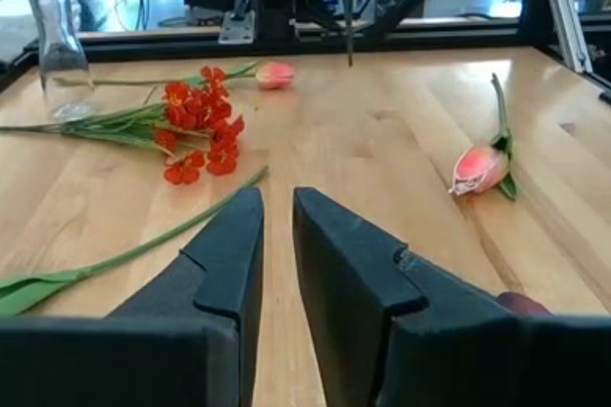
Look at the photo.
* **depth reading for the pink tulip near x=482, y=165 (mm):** 384
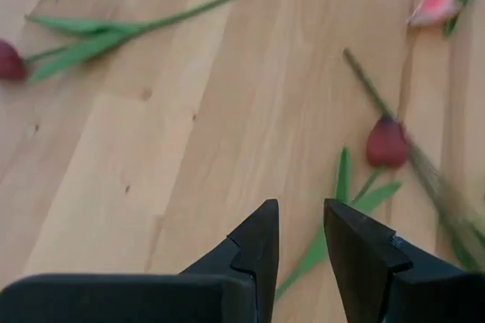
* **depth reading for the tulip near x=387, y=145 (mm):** 248
